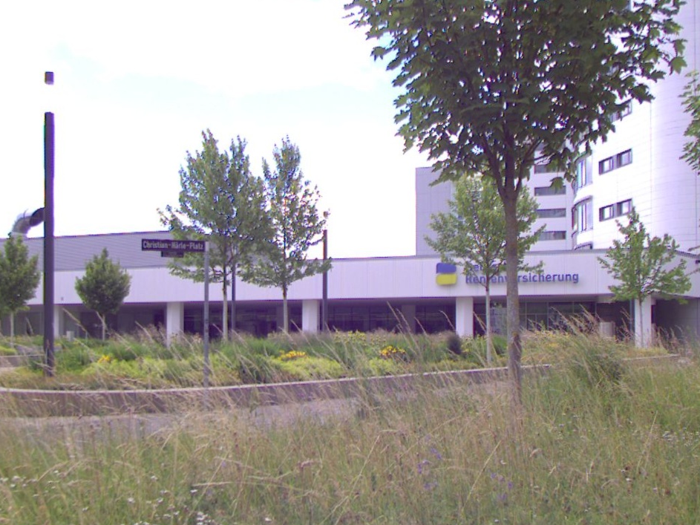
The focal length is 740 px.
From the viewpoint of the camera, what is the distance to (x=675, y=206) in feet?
157

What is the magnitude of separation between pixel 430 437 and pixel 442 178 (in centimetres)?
239

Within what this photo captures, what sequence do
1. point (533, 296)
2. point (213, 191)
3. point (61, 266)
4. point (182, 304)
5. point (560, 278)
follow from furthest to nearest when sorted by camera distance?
point (61, 266) → point (182, 304) → point (533, 296) → point (560, 278) → point (213, 191)

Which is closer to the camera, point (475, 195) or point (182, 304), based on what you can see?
point (475, 195)

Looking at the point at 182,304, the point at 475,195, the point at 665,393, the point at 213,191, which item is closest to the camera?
the point at 665,393

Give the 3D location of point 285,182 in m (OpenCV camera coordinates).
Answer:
(-2.15, -2.51, 24.40)

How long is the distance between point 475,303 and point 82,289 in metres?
25.7

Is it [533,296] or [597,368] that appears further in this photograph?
[533,296]

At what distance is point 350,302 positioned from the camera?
54855 mm

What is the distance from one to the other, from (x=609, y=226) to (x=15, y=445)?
173 ft

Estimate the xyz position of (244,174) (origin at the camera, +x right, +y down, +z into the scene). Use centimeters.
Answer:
(-298, -234, 2082)

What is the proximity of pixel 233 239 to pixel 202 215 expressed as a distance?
114 cm

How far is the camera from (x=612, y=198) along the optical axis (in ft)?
176

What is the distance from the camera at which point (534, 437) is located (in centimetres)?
637

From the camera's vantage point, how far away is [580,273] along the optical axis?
42.4 meters

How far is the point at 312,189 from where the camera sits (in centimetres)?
2381

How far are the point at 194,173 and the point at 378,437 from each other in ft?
52.5

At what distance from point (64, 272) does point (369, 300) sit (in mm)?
21609

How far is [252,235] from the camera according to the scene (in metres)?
20.9

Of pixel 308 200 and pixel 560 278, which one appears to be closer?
pixel 308 200

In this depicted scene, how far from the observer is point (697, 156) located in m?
13.7

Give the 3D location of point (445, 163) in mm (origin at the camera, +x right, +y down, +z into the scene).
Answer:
(869, -861, 6948)

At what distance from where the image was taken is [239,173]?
21.4m
